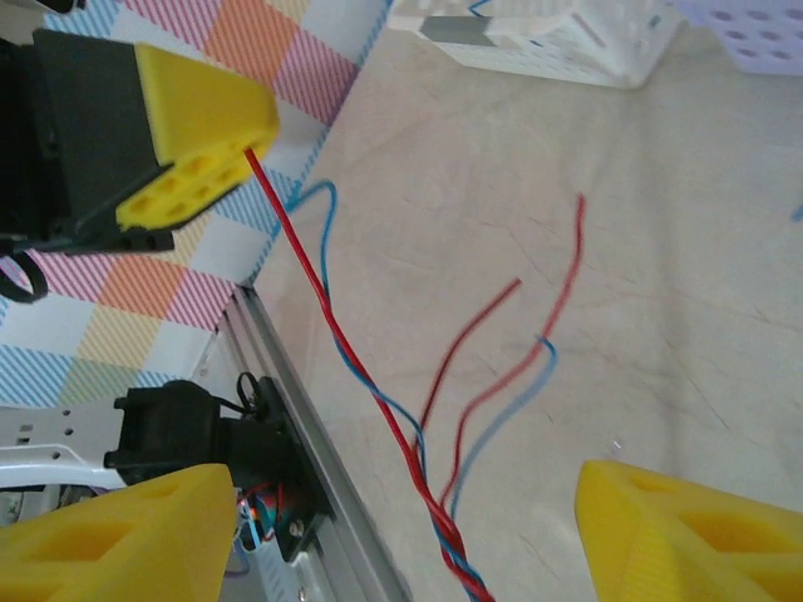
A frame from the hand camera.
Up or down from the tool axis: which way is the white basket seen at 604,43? up
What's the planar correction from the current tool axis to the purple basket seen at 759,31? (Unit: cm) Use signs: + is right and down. (15.0, -8.4)
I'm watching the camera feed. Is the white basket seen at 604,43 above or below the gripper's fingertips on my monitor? Above
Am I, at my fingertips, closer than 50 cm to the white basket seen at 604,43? Yes
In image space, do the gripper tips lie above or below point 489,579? Above
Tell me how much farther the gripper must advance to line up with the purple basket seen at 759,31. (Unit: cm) 16.7
